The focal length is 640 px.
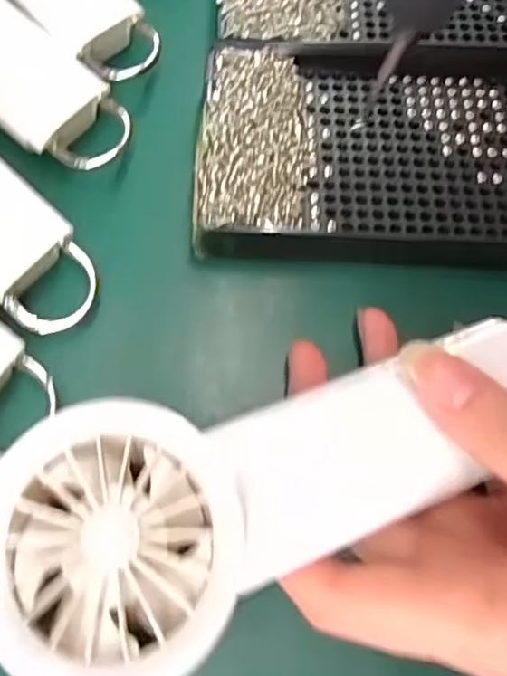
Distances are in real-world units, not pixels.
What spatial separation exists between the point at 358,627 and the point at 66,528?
0.081 meters

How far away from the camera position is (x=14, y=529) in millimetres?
158

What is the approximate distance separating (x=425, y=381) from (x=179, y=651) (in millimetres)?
92

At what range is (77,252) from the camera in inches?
8.95

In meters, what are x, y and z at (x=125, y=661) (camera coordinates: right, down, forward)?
(-0.028, 0.068, 0.151)

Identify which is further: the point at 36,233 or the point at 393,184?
the point at 393,184

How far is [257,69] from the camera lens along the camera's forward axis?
0.797 feet

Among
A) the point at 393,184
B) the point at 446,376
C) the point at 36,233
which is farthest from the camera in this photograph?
the point at 393,184

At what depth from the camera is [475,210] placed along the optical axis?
246 millimetres

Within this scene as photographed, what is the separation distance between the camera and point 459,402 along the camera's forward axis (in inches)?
7.25

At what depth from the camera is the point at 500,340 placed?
0.209 metres

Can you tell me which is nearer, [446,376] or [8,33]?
[446,376]

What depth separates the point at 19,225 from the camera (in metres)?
0.222

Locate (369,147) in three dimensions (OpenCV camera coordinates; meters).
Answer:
(0.046, -0.076, 0.249)

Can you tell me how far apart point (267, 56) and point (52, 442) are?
0.172 meters

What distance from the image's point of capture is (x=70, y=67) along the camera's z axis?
24.2cm

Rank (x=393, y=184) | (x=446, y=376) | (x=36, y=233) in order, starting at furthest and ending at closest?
(x=393, y=184)
(x=36, y=233)
(x=446, y=376)

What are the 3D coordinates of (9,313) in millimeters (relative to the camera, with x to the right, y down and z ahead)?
(-85, -9, 218)

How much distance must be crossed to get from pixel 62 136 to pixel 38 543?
0.491 feet

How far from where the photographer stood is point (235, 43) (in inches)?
9.71

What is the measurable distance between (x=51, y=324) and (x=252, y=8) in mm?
154

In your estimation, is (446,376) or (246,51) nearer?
(446,376)

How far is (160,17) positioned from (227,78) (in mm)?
64
